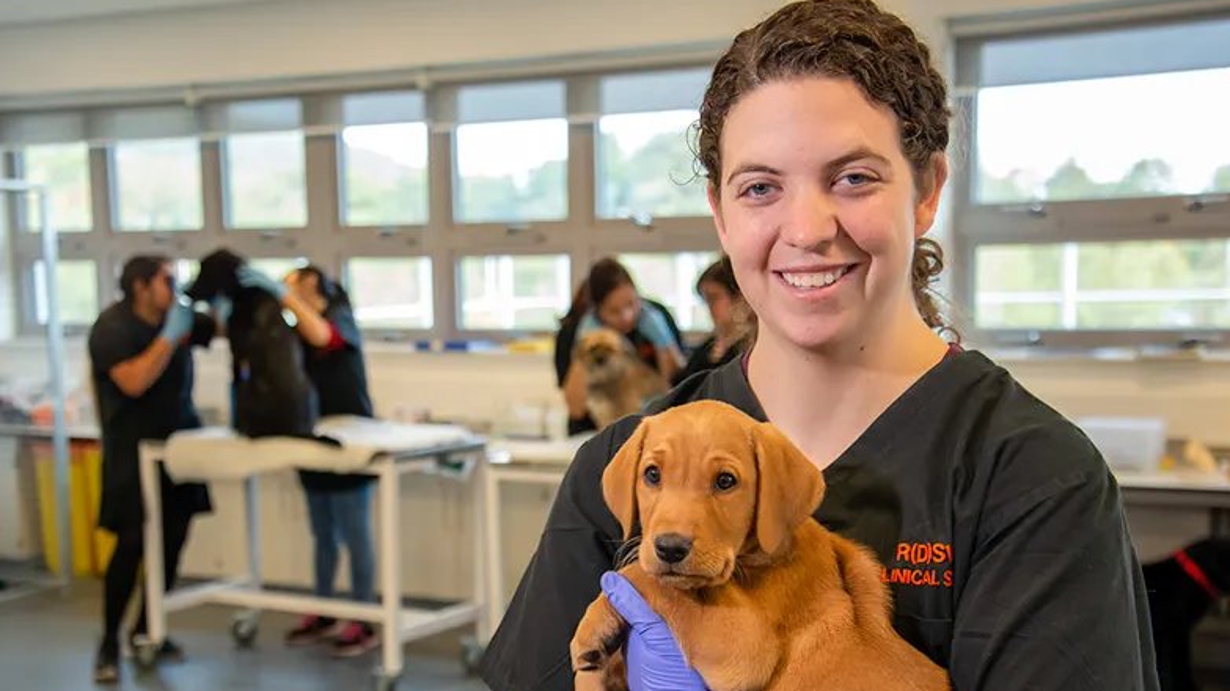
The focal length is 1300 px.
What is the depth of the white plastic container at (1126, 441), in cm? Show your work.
Endpoints: (1076, 424), (1166, 426)
Actual size ≈ 32.6 cm
Size in pixels = √((1166 − 1076)² + (426 − 424)²) = 90 px
Depth = focal length × actual size ÷ size in pixels = 1300 × 32.6 ÷ 90 = 470.9 cm
